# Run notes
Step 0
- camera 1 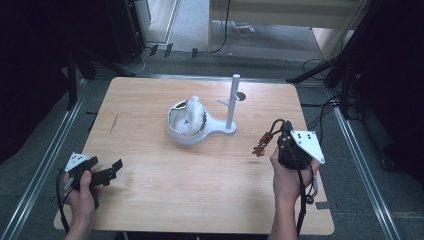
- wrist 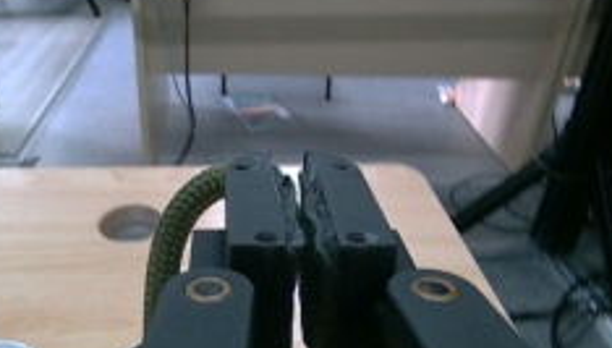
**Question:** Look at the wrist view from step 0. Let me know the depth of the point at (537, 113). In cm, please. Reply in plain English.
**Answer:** Estimated at 172 cm.

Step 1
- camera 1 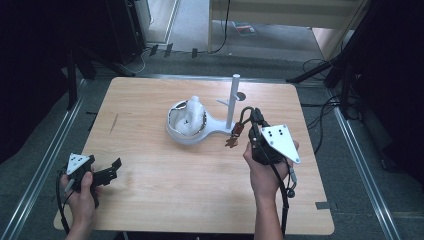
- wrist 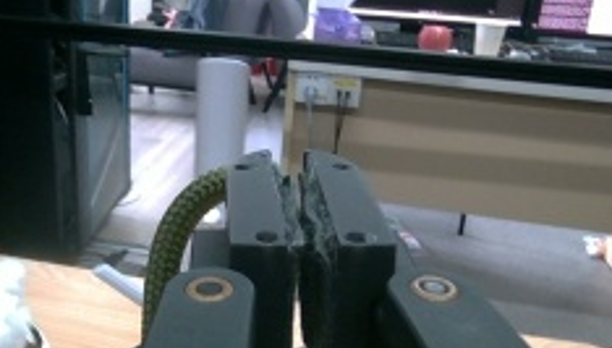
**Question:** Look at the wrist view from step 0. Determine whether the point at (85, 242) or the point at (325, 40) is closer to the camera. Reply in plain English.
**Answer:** The point at (85, 242), by the look of it.

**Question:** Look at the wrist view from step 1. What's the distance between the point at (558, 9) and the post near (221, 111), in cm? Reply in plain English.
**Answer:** ~171 cm

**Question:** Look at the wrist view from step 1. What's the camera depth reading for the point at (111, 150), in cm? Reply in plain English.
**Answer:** The point at (111, 150) sits about 191 cm away.

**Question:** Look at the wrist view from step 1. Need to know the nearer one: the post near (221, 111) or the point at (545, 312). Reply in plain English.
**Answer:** The post near (221, 111), I think.

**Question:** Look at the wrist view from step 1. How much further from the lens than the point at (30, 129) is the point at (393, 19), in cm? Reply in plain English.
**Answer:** That's about 35 cm.

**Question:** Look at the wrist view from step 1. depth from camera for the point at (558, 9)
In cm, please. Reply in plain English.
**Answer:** It's roughly 169 cm from the lens.

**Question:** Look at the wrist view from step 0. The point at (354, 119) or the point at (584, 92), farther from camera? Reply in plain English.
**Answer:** Farther: the point at (354, 119)

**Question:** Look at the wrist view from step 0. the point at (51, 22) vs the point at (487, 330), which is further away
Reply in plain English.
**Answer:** The more distant is the point at (51, 22).

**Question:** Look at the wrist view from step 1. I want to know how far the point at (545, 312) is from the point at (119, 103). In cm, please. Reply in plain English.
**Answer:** I'd say 154 cm.

